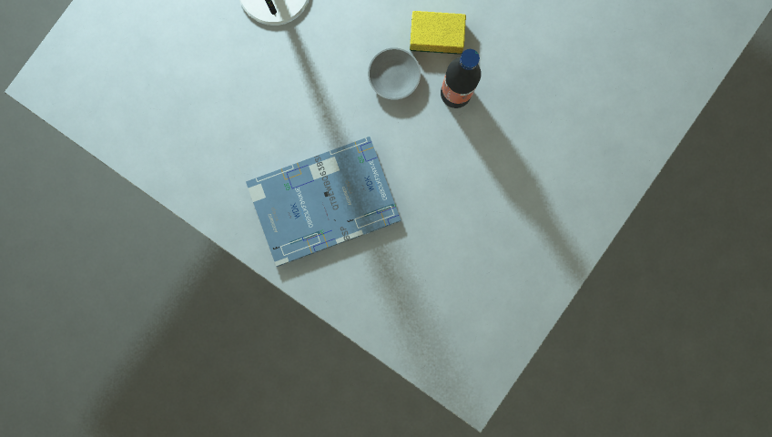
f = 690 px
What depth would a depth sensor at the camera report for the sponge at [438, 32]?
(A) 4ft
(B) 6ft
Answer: (A) 4ft
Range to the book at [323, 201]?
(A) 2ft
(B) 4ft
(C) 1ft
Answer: (B) 4ft
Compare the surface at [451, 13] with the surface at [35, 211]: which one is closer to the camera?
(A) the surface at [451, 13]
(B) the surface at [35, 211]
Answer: (A) the surface at [451, 13]
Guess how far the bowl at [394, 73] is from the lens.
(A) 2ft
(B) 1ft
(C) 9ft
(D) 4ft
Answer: (D) 4ft
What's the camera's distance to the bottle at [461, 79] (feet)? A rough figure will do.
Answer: 4ft
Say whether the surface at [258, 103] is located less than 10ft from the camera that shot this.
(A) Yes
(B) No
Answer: (A) Yes
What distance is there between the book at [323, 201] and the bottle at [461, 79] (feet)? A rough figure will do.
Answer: 1ft
